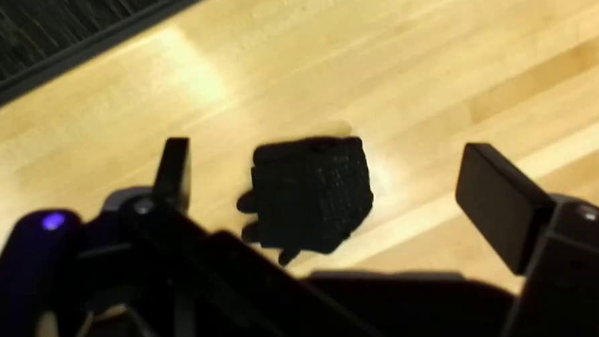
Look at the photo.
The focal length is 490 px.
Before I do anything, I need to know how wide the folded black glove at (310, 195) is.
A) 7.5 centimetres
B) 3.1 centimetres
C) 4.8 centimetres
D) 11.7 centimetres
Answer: D
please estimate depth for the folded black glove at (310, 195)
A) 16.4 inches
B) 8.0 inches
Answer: A
